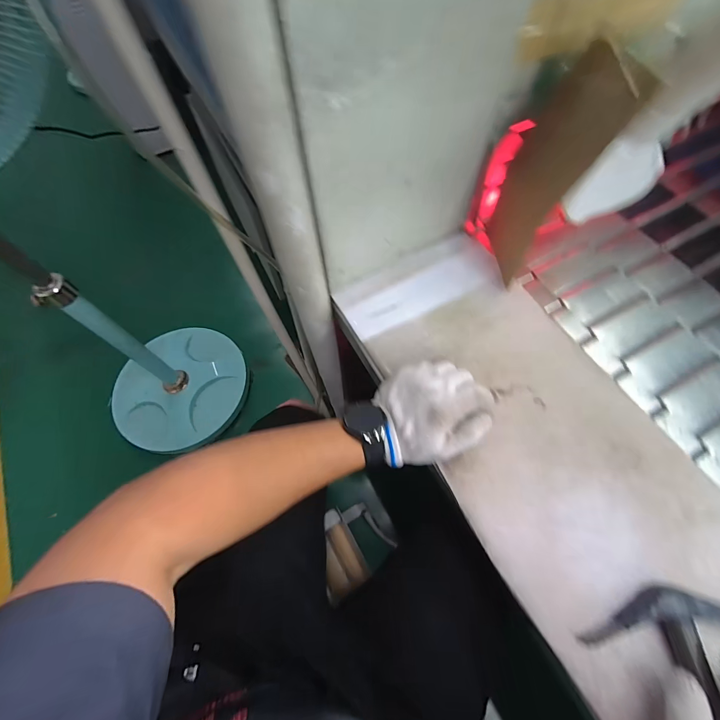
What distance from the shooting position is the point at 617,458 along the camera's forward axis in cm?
38.0

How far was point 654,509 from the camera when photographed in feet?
1.190

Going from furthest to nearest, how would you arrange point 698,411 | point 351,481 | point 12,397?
point 12,397 → point 351,481 → point 698,411

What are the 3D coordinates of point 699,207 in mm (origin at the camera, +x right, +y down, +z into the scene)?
(765, -345, 760)

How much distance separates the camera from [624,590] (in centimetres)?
32.9

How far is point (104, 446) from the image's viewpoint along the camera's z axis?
4.162 ft

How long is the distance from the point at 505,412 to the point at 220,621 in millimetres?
408

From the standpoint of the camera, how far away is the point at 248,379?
3.958ft

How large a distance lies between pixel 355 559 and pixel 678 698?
41.6 centimetres

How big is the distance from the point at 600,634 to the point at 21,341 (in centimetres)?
182.4

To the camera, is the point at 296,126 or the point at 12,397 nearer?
the point at 296,126

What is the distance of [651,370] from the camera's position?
0.485 m

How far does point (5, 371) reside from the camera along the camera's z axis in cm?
125.5

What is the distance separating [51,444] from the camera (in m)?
1.202

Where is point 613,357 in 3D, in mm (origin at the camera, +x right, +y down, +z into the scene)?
(372, -3, 496)

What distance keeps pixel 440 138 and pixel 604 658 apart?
1.754ft

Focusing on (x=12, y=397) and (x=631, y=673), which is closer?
(x=631, y=673)

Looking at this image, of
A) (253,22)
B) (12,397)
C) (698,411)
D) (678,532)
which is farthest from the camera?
(12,397)

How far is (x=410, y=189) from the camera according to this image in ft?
1.313

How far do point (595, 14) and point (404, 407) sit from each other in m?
0.428

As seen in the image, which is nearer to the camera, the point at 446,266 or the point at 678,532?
the point at 678,532

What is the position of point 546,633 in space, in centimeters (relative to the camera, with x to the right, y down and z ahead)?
(17.7, 25.9, 32.0)

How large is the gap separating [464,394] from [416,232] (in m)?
0.245
